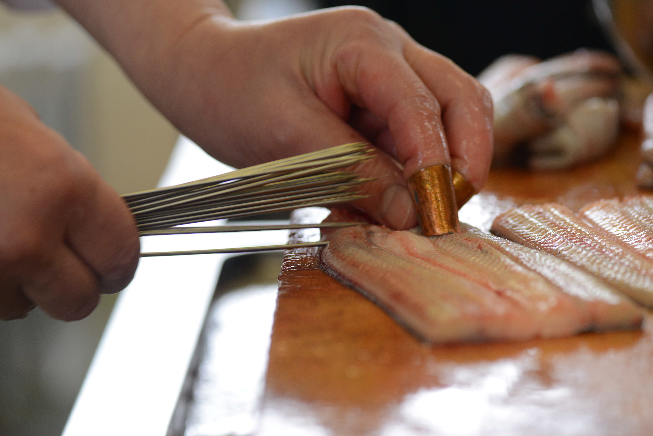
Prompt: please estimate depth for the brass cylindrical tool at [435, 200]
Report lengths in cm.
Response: 36.0 centimeters

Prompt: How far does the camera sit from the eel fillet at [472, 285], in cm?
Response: 30.5 centimeters

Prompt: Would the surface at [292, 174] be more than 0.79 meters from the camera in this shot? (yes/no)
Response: No

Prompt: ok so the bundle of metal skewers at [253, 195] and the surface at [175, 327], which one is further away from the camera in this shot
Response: The surface at [175, 327]

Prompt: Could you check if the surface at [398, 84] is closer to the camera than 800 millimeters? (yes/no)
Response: Yes

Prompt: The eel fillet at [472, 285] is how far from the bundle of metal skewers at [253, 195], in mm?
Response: 97 millimeters

